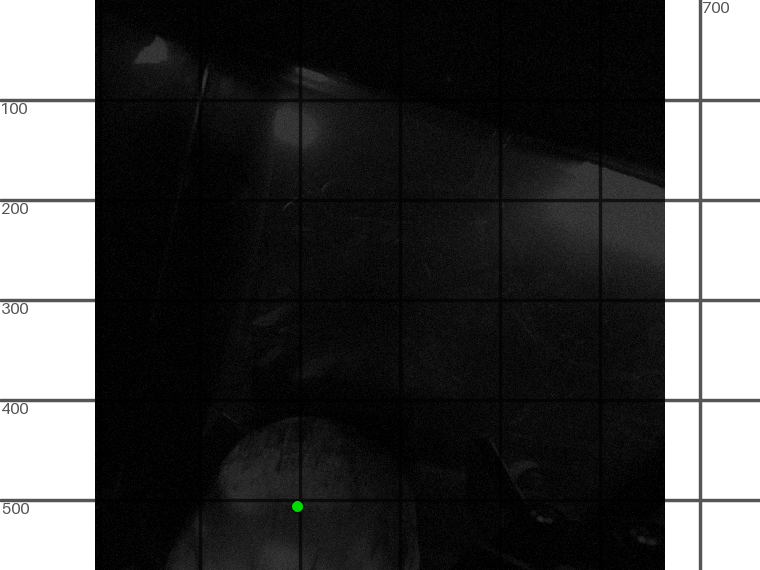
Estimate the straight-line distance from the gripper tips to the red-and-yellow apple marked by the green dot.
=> 0.054 m
